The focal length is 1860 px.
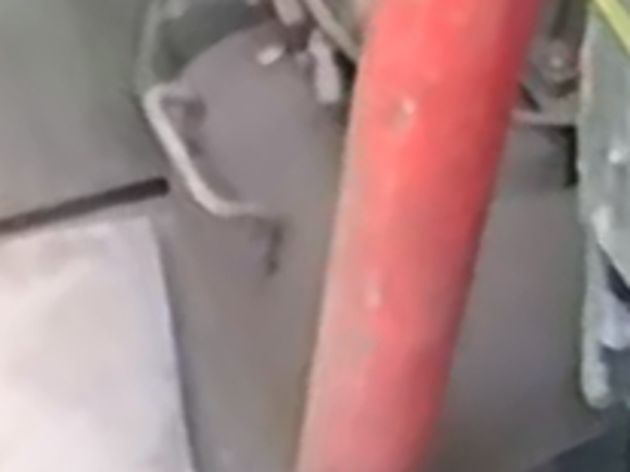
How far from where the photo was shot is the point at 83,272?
1.53 meters

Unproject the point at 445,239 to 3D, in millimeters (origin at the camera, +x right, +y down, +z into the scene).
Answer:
(62, 1, 875)

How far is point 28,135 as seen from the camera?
153.4 cm

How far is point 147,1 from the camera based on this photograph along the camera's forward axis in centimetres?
139.9

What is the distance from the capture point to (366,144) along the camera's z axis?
84.5 centimetres

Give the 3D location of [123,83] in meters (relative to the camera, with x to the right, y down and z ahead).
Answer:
(-0.147, -0.117, 1.453)

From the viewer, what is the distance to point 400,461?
99.6cm

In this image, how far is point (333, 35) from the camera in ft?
3.39

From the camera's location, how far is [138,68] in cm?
143.8

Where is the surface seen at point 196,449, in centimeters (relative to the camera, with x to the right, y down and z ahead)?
(-9.2, 16.6, 144.8)

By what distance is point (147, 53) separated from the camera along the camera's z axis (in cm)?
142.0

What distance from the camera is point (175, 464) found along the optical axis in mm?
1417
